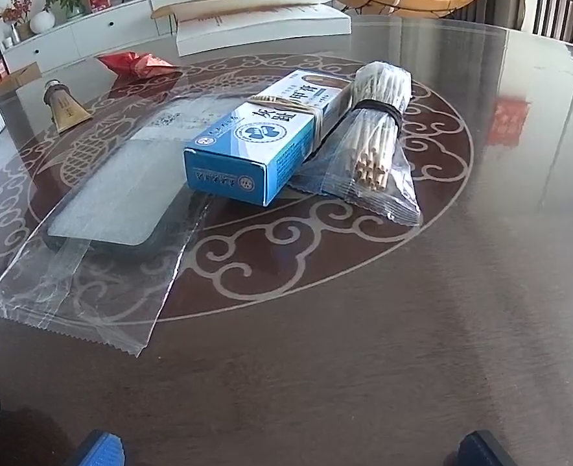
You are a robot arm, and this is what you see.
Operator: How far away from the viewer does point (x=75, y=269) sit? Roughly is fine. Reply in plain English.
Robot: Point (x=75, y=269) sits about 0.17 metres away.
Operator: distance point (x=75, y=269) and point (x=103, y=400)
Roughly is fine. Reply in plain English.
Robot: Around 0.07 metres.
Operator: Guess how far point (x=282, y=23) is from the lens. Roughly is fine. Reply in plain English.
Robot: Around 0.43 metres.
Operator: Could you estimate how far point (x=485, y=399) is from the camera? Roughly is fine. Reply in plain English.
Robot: About 0.11 metres.
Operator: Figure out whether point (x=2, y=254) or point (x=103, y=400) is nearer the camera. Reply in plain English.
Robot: It looks like point (x=103, y=400) is nearer.
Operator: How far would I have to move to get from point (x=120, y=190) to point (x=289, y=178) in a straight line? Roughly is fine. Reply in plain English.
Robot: Roughly 0.09 metres in a straight line.
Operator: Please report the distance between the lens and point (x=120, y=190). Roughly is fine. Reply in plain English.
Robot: Estimated at 0.20 metres.
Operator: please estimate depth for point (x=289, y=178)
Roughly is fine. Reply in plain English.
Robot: Approximately 0.19 metres.
